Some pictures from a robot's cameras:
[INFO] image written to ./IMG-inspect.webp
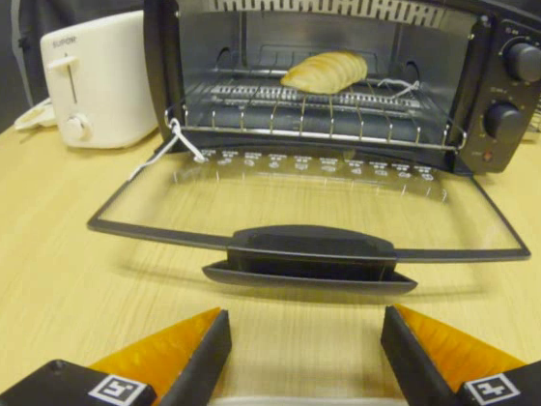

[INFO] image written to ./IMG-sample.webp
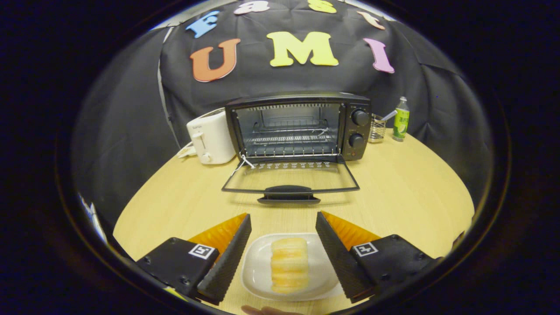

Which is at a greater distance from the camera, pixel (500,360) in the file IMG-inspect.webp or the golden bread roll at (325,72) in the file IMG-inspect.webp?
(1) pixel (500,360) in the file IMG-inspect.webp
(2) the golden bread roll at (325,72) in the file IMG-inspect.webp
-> (2) the golden bread roll at (325,72) in the file IMG-inspect.webp
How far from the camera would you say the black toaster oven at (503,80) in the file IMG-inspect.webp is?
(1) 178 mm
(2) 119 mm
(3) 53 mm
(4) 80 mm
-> (1) 178 mm
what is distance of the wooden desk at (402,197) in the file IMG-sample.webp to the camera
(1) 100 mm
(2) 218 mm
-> (2) 218 mm
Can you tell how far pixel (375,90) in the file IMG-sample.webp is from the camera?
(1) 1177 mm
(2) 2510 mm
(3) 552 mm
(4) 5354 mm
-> (3) 552 mm
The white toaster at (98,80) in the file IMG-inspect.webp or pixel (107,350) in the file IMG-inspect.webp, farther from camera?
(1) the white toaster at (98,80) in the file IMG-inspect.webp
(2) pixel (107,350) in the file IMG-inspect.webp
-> (1) the white toaster at (98,80) in the file IMG-inspect.webp
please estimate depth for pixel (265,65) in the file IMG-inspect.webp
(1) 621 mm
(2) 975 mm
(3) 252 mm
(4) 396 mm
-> (4) 396 mm
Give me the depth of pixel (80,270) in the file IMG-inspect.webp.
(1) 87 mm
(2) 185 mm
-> (2) 185 mm
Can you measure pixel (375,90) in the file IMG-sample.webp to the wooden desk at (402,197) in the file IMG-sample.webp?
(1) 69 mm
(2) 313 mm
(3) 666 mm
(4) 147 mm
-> (3) 666 mm
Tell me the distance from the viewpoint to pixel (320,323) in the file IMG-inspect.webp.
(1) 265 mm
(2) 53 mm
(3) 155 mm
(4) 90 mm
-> (3) 155 mm
